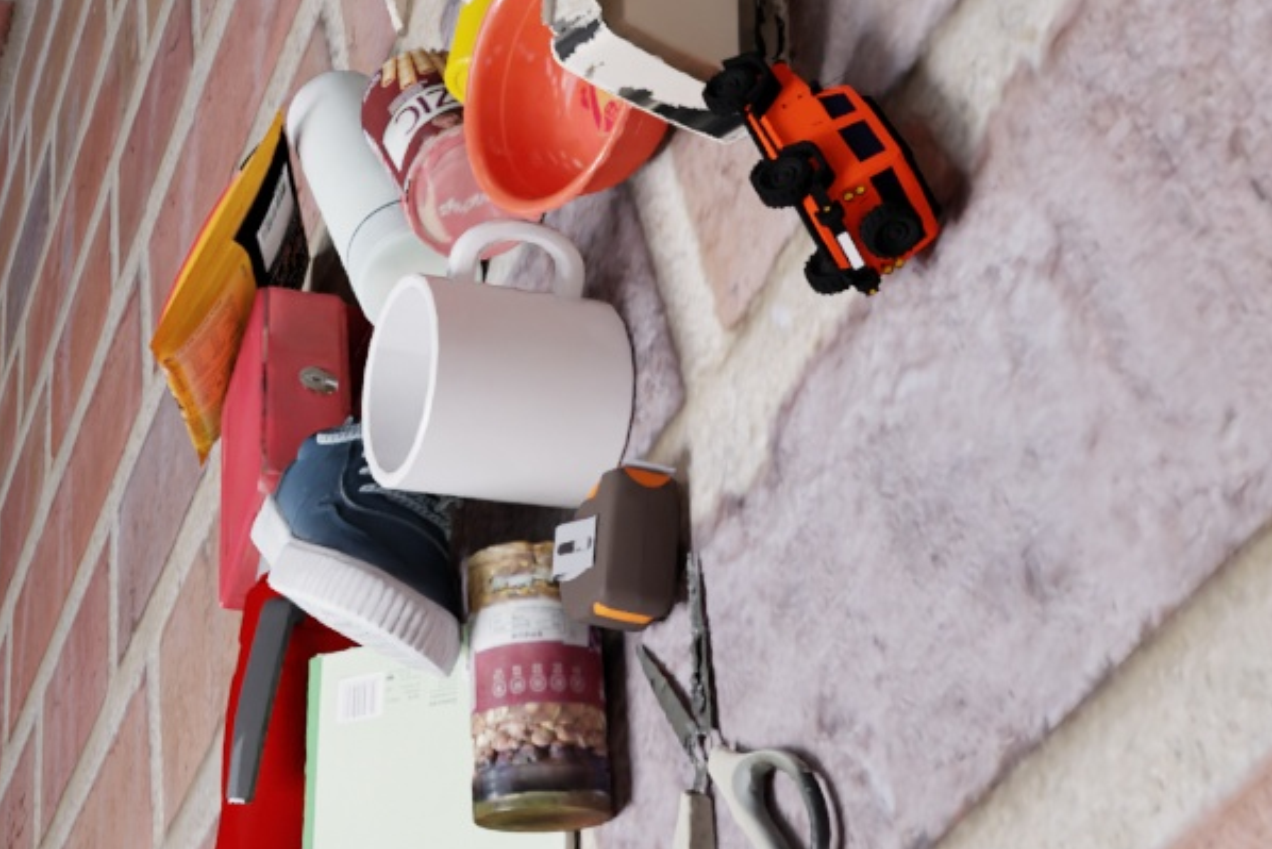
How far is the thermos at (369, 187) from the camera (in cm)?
109.3
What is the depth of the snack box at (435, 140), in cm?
98.2
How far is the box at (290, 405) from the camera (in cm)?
111.9
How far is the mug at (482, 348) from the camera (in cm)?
84.1
